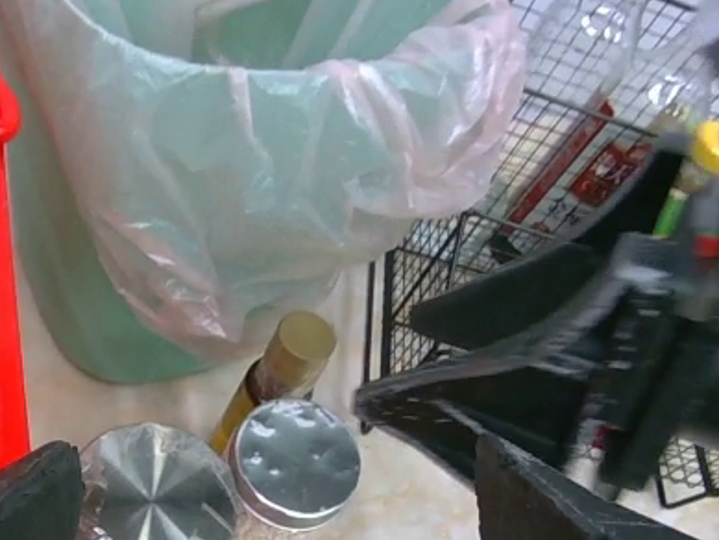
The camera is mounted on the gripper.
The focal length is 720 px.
How far away from the fingertips is the silver-lidded jar at (291, 454)? Use inches. Leave out the unit.

6.4

Tell me if the small bottle at (304, 343) is further right than the fingers. Reply YES or NO.

YES.

What is the forward (approach-axis) distance from the jaw tips to the small bottle at (304, 343)? Use inches. Leave out the unit.

5.7

